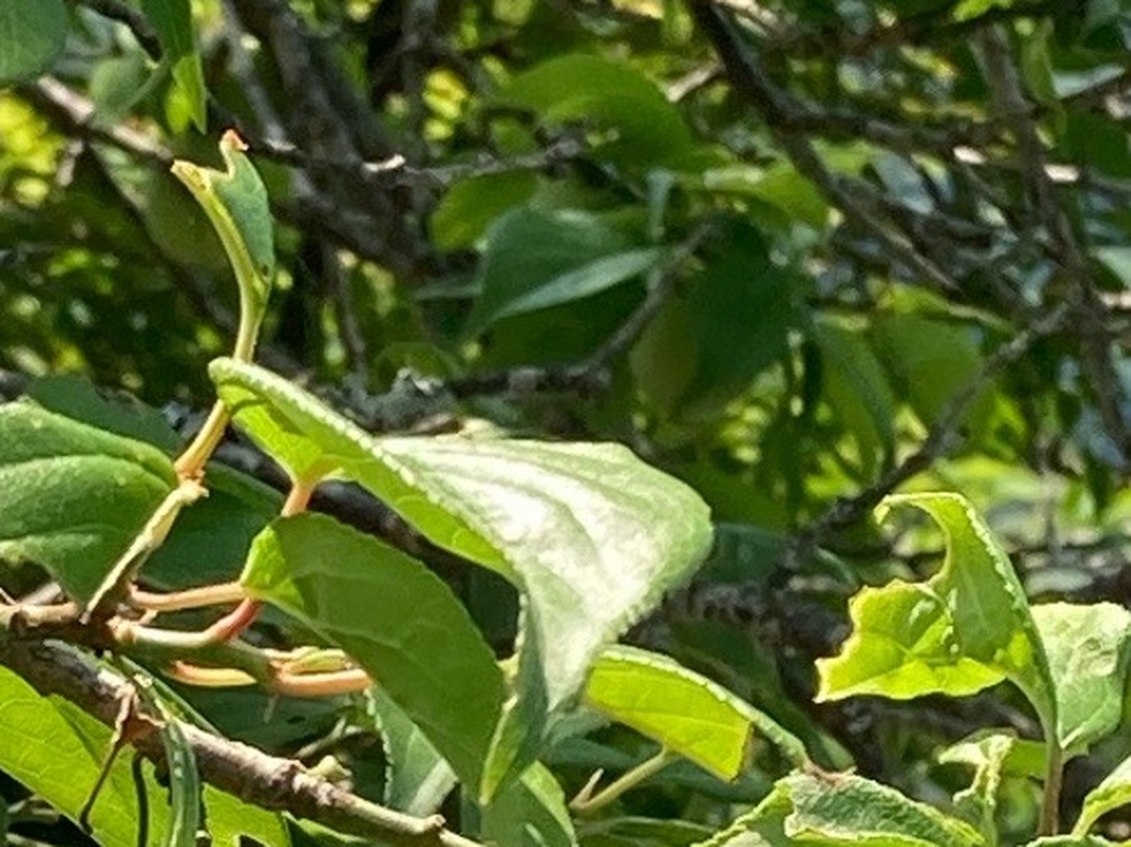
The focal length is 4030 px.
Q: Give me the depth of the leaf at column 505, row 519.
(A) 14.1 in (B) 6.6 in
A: (A)
